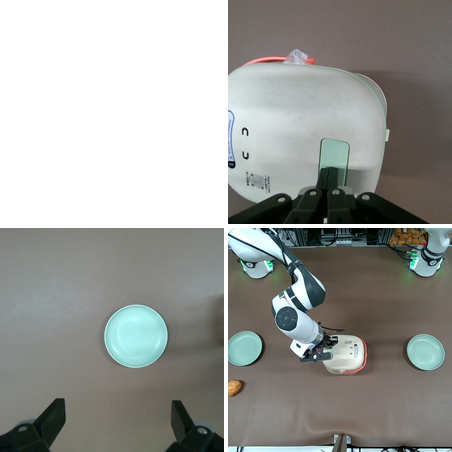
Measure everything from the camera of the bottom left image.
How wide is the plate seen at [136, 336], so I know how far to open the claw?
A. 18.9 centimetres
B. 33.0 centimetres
A
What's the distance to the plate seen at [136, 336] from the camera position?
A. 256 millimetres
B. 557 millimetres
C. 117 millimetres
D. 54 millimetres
B
